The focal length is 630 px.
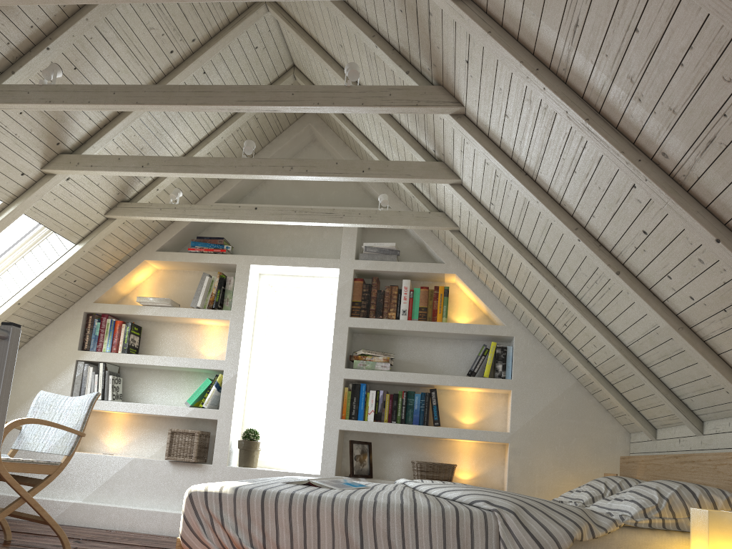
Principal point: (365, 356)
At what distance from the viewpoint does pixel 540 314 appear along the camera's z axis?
3387mm

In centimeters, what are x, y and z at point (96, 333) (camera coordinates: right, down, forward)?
(-183, -15, 425)

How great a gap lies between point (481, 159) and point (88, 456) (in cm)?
311

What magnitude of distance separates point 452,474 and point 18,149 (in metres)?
2.88

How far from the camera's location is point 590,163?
1.87 metres

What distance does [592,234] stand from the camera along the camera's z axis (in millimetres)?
2199

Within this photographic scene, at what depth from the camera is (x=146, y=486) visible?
4007 mm

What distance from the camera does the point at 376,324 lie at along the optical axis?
399 cm

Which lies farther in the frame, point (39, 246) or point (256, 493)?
point (39, 246)

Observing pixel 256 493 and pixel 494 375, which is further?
pixel 494 375

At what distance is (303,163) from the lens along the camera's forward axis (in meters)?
3.00

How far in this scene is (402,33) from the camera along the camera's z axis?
2.28 m

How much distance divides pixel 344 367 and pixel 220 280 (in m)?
1.02

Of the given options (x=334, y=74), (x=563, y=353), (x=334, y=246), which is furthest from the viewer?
(x=334, y=246)

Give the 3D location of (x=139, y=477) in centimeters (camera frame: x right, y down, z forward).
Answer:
(-145, 78, 402)

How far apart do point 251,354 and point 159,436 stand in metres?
0.84

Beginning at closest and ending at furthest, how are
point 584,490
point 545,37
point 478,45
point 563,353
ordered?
point 545,37
point 478,45
point 584,490
point 563,353

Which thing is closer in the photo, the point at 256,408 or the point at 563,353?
the point at 563,353

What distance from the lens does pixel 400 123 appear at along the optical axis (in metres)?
3.01

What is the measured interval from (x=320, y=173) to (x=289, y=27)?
2.82 feet

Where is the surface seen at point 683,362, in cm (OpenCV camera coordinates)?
(119, 2, 236)

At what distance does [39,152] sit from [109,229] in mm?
778

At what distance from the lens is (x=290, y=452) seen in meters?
4.29
